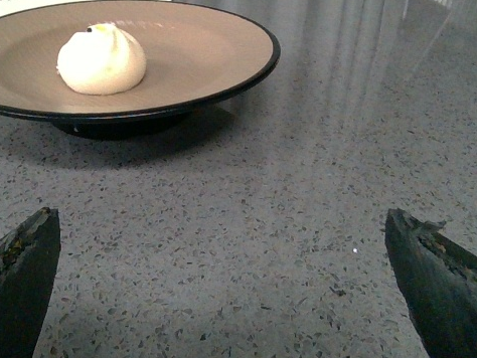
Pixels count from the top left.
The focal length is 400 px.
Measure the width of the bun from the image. I'd estimate 0.06 m.
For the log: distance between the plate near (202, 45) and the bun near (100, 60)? Approximately 0.11 m.
